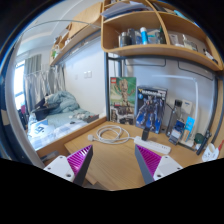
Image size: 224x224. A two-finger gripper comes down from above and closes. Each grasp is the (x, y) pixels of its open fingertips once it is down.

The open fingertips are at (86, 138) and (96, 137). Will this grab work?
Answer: Yes

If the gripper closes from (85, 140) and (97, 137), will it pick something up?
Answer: Yes

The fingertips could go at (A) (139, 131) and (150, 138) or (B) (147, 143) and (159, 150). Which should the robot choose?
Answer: A

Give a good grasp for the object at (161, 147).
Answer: [[140, 132], [150, 136]]

